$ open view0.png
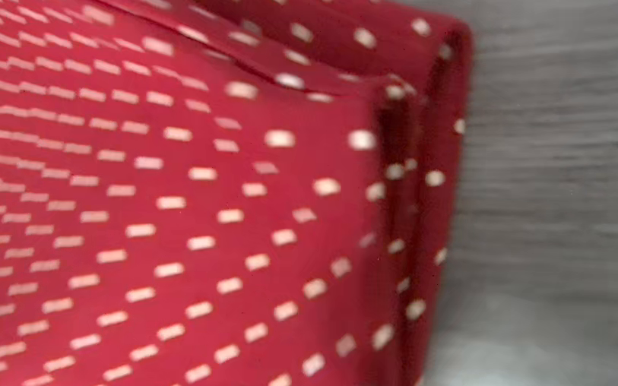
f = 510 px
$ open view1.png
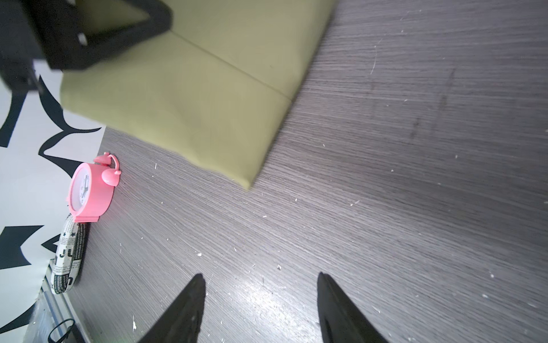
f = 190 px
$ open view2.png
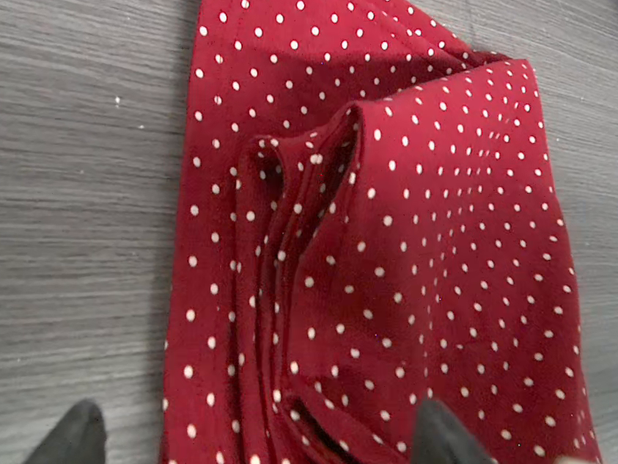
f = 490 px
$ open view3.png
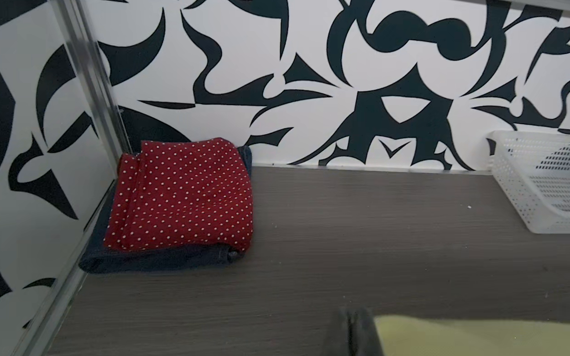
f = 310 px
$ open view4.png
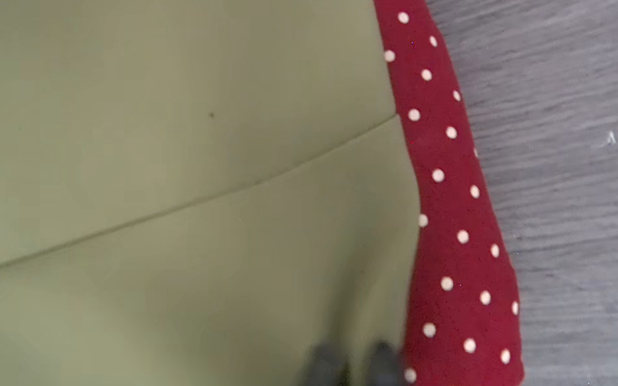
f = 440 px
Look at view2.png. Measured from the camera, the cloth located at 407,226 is 207 millimeters away.
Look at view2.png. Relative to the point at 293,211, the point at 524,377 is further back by 60 millimeters.
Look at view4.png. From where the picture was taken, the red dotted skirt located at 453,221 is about 119 millimeters away.
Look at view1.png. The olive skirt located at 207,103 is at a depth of 184 millimeters.
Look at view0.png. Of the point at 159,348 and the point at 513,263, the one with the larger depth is the point at 159,348.
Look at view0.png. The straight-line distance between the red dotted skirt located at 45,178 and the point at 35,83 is 30 millimeters.
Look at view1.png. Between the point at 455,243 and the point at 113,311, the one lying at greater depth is the point at 113,311.
